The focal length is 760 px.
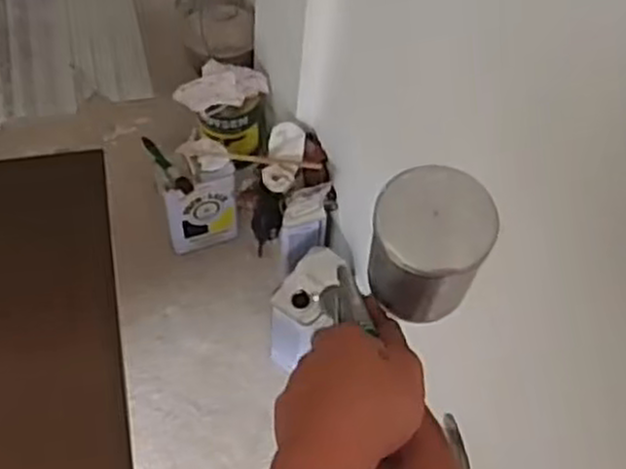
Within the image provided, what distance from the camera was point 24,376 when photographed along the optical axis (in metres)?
0.988

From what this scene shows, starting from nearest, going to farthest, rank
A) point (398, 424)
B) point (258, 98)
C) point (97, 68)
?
point (398, 424) < point (258, 98) < point (97, 68)

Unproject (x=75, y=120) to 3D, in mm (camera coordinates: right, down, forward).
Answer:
(-677, -326, 2134)

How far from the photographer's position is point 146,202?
7.114ft

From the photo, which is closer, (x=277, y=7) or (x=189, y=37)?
(x=277, y=7)

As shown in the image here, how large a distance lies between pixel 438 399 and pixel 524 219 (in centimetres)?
39.4

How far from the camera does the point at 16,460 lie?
0.962 m

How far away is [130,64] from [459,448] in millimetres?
1611

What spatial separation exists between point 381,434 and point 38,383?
2.303 ft

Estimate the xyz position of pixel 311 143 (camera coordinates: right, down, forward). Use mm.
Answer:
(-5, -205, 1709)

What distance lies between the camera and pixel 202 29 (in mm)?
2187

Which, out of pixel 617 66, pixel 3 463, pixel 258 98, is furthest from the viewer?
pixel 258 98

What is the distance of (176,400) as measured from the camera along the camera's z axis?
1628 millimetres

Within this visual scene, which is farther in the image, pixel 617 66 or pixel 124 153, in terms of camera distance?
pixel 124 153

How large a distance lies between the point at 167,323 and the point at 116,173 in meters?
0.541

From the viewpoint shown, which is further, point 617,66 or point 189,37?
point 189,37

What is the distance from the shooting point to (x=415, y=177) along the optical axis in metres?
0.502

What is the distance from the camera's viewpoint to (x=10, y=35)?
2.386 m

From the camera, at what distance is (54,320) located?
1.011 m

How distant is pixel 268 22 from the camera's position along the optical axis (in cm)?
195.2

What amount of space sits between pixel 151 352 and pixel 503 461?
0.975 metres

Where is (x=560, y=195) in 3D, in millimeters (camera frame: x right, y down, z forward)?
(273, -44, 855)

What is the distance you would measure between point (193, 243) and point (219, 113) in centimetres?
34.0
